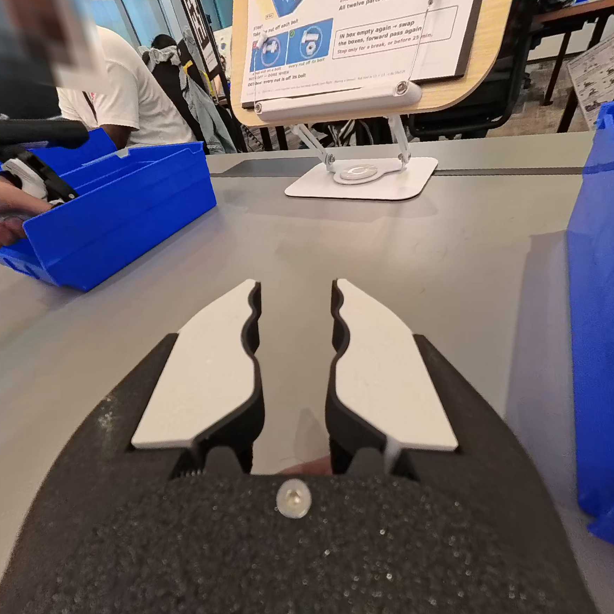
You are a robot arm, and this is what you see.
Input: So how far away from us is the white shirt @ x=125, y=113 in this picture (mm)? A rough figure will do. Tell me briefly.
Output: The depth is 1040 mm.
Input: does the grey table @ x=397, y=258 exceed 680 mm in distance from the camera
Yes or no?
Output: no
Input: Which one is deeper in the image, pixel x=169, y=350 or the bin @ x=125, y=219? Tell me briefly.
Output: The bin @ x=125, y=219 is the farther one.
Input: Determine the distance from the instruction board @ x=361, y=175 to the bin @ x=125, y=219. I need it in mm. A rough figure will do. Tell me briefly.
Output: Close to 360 mm.
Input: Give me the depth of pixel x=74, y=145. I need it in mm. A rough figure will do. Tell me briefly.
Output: 368 mm or so.
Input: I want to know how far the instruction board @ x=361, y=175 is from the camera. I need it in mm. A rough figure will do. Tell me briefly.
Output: 461 mm from the camera.
